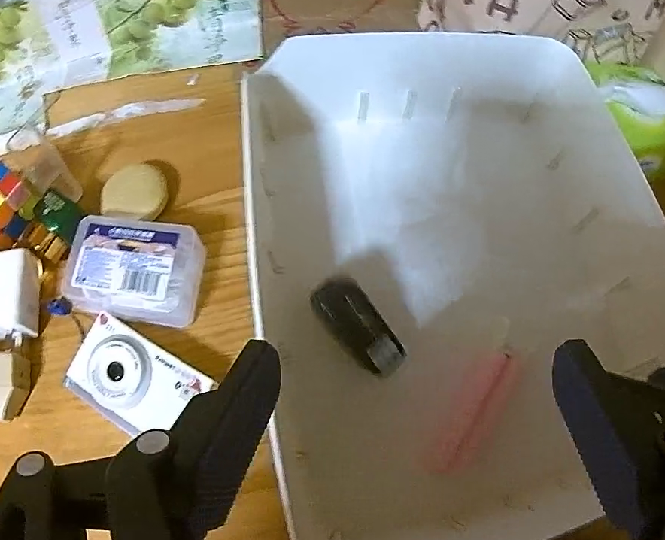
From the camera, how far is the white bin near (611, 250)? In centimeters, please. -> 28.4cm
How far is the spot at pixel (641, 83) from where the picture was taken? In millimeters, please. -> 277mm
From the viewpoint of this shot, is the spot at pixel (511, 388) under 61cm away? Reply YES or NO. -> YES
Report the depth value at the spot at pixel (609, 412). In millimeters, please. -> 76mm
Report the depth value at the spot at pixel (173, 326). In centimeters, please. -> 28.4cm
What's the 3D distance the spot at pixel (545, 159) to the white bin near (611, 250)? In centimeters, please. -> 10.3cm
